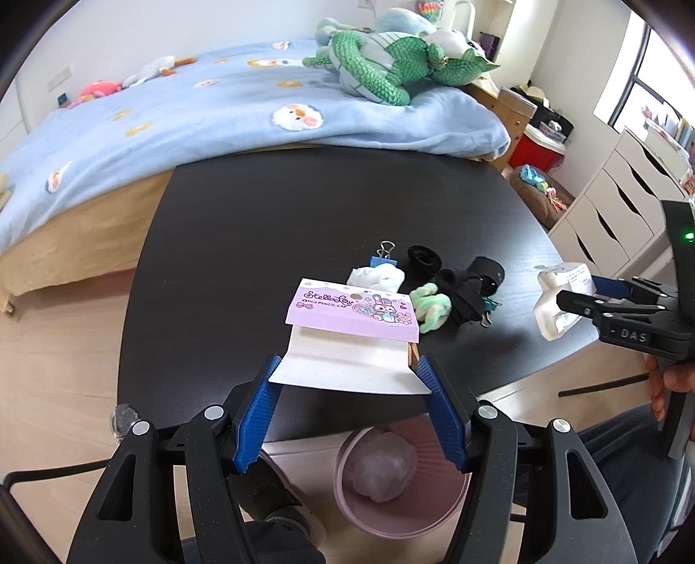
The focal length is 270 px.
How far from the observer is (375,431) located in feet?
1.580

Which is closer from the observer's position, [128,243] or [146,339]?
[146,339]

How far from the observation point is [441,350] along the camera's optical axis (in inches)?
9.01

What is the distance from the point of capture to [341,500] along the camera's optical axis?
0.917 ft

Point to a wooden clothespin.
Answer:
[413, 355]

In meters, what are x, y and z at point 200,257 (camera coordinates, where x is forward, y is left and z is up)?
(0.247, 0.158, 0.038)

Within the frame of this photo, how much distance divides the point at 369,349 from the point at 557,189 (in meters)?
1.647

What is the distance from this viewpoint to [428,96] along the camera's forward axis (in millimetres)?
432

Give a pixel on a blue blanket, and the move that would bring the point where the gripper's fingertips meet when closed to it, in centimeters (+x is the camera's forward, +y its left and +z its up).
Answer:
(217,113), offset (21.3, 23.1, 34.9)

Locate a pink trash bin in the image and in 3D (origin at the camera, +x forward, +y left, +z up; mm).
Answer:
(400, 482), at (445, -102, -387)

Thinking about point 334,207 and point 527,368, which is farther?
point 334,207

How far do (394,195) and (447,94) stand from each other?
355mm

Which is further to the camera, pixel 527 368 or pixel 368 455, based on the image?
pixel 368 455

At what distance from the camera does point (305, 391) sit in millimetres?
197

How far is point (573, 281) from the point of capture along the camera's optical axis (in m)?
0.186

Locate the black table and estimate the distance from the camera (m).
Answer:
(269, 243), 0.267 m

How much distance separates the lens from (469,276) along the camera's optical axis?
24.3 cm

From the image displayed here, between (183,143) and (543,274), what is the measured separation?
516 mm

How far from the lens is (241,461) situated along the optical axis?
0.061 m

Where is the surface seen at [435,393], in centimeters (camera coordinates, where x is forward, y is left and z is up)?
(9.2, -3.2, -3.7)

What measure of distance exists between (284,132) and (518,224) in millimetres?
394
